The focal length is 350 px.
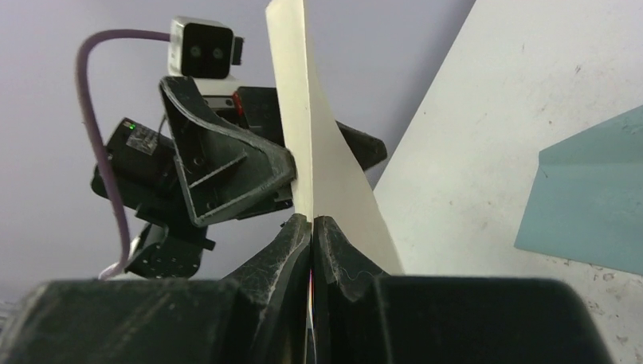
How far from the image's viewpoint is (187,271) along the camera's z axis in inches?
13.48

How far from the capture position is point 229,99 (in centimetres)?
26.6

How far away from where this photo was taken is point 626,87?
1.263ft

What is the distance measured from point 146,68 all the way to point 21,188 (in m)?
0.312

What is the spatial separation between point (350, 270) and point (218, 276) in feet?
2.479

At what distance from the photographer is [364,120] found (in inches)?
29.70

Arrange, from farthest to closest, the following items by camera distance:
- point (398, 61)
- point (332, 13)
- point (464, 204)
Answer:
1. point (398, 61)
2. point (332, 13)
3. point (464, 204)

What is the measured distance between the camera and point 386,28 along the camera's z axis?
707mm

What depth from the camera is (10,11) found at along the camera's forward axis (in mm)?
531

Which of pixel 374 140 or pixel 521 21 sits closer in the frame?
pixel 374 140

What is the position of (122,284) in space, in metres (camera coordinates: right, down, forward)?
(-0.019, 0.010, 0.033)

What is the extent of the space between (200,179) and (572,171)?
414mm

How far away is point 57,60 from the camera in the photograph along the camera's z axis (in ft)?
1.854

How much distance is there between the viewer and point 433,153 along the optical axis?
63.8 cm

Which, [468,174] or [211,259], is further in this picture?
[211,259]

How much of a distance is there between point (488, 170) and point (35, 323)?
0.553 meters

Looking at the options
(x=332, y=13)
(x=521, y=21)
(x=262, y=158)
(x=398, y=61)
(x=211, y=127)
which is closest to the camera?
(x=262, y=158)

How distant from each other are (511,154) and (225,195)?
1.410ft

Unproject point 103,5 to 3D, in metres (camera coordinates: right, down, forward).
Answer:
(-0.364, -0.295, 0.563)

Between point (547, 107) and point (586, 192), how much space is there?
13.8 cm

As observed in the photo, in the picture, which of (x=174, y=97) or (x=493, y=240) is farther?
(x=493, y=240)

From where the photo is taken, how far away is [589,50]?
441 mm

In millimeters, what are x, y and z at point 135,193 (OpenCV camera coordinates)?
(-160, 10, 293)
